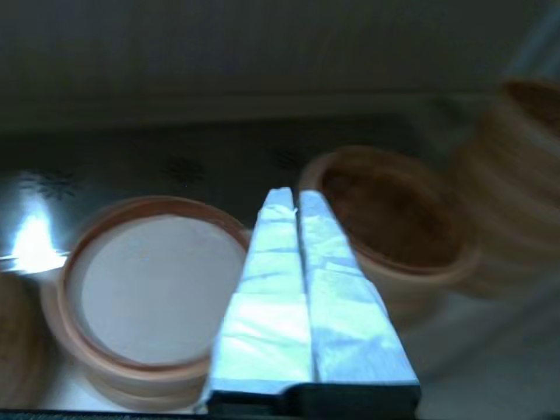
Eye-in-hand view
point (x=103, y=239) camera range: 48.8 centimetres
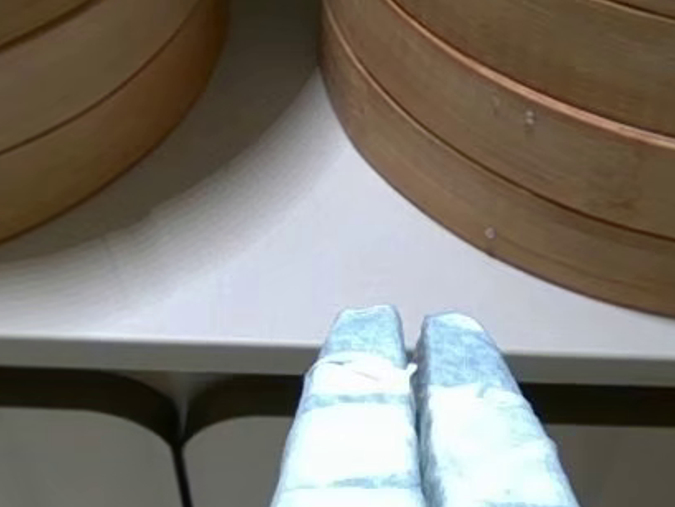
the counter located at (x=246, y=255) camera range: 34.7 centimetres
